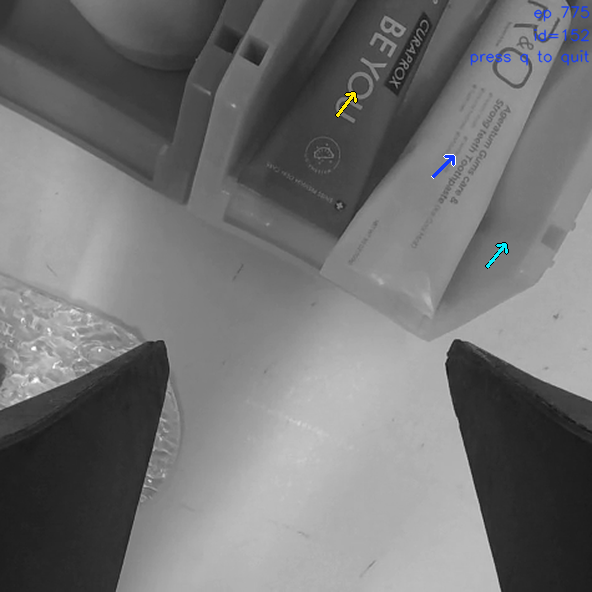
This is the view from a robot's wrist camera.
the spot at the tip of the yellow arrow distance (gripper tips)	0.10 m
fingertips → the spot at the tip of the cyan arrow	0.08 m
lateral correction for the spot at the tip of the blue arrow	0.06 m to the right
